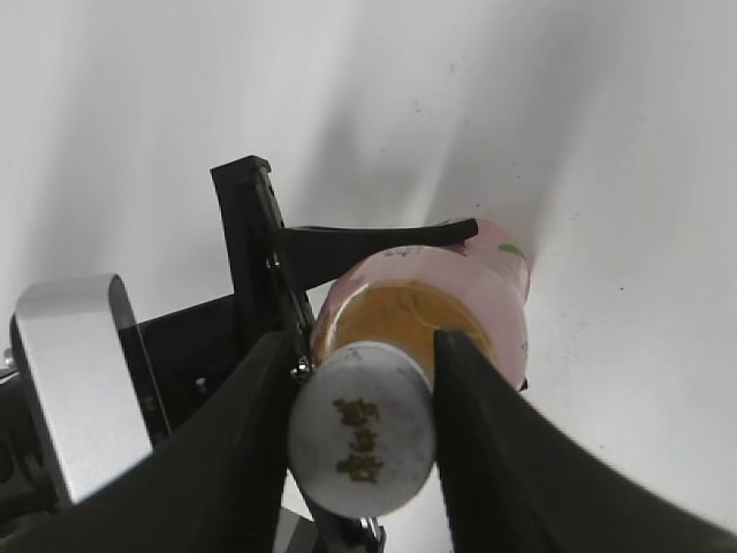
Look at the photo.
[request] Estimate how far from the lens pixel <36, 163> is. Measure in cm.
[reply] 40.0
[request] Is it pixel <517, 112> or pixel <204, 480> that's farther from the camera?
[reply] pixel <517, 112>
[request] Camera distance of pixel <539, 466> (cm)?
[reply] 7.2
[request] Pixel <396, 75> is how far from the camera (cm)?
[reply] 32.2
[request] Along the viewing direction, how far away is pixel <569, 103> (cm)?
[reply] 29.8
